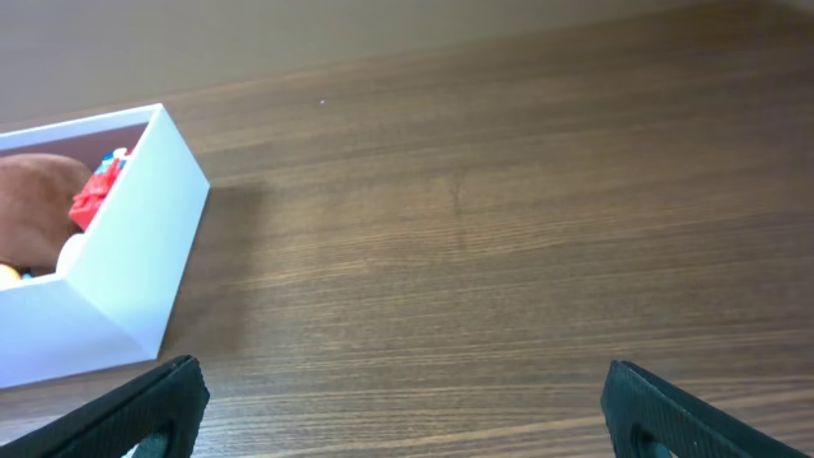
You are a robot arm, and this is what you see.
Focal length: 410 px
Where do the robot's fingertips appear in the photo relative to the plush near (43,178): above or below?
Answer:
below
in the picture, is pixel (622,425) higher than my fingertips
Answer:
no
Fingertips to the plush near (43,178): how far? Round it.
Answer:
around 35cm
